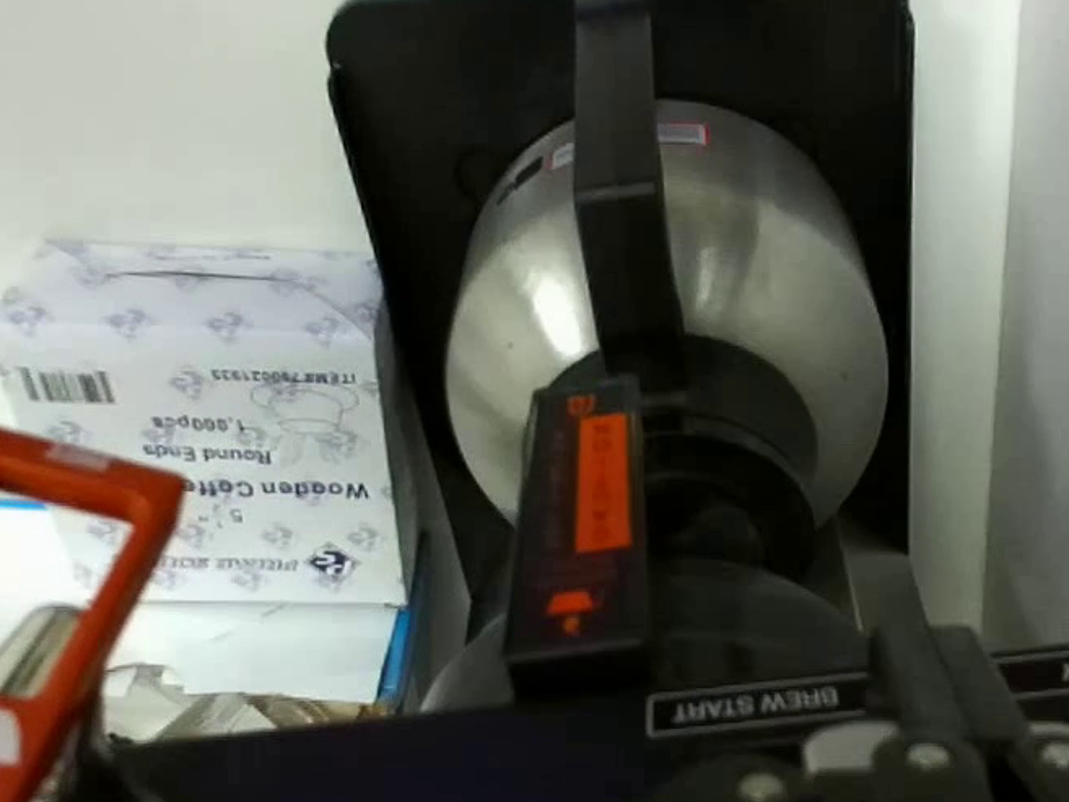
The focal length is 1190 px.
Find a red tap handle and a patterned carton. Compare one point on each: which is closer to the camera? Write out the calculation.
Red tap handle: pixel (7, 672), depth ≈ 14.8 cm
Patterned carton: pixel (210, 427), depth ≈ 48.5 cm
Depths: 14.8 < 48.5
Answer: red tap handle
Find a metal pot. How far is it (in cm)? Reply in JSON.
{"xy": [747, 230], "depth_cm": 41.7}
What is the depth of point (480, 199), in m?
0.479
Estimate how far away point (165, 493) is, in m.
0.158
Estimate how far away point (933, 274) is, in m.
0.528
